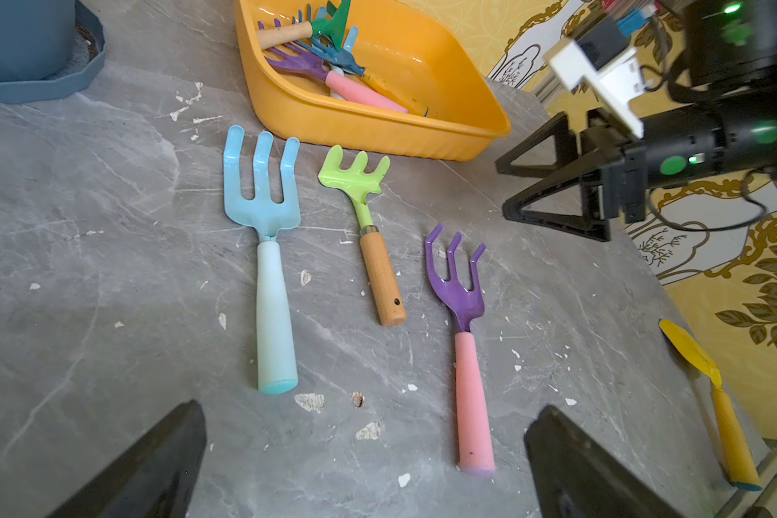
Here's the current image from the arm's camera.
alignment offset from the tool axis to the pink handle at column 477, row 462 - 8.5 cm to the right; 16.5 cm down
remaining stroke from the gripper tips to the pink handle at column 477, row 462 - 8.7 cm
